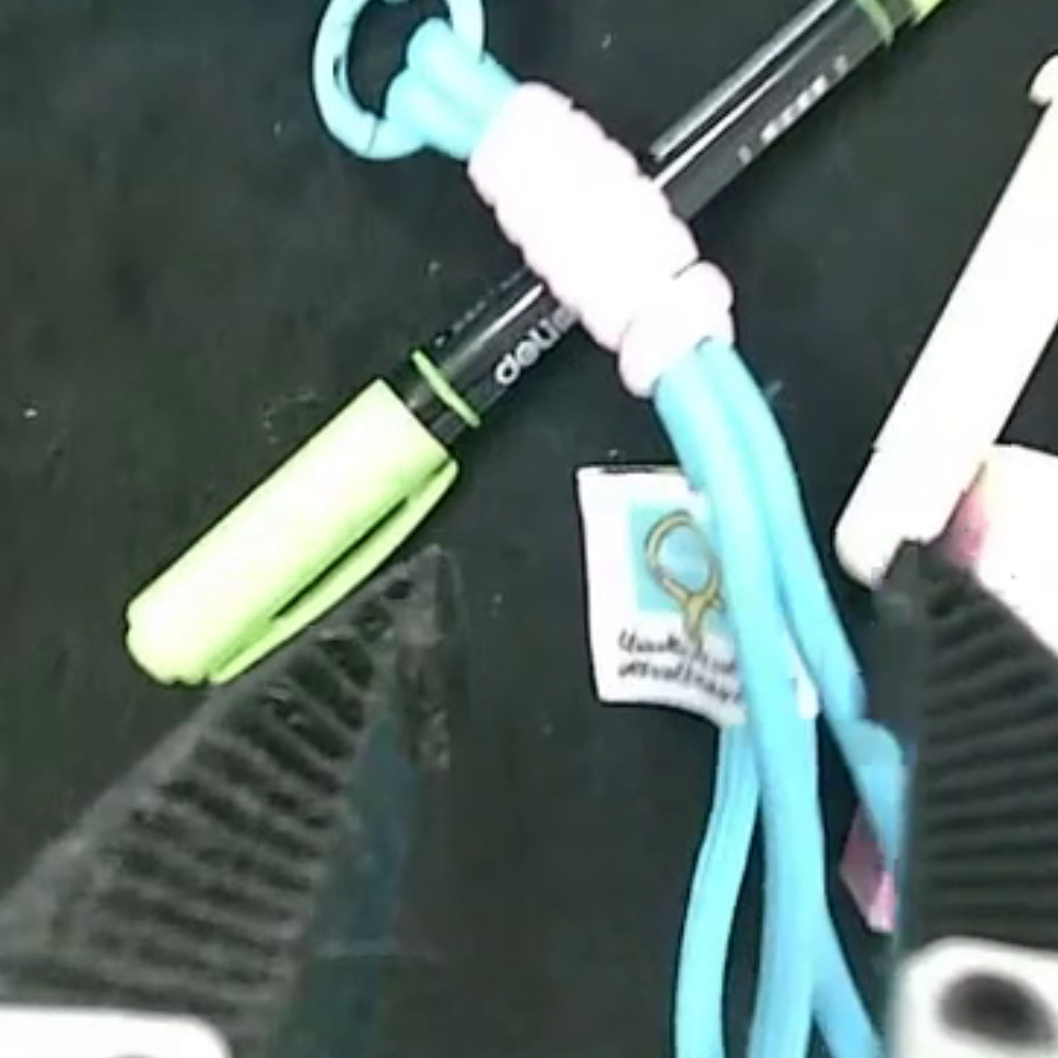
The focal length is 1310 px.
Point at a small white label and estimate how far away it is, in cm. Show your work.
Position in the image: (653, 568)
Opposite edges: (650, 469), (669, 705)
Size in pixels = sqrt((669 - 650)^2 + (705 - 469)^2) = 237 px
Physical size ≈ 3.0 cm
Depth = focal length * physical size / size in pixels = 1310 * 3.0 / 237 = 16.6 cm
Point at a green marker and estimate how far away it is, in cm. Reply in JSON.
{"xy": [346, 498], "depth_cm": 15.0}
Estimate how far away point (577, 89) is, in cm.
16.0
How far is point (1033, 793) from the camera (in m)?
0.10
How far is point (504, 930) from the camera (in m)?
0.17
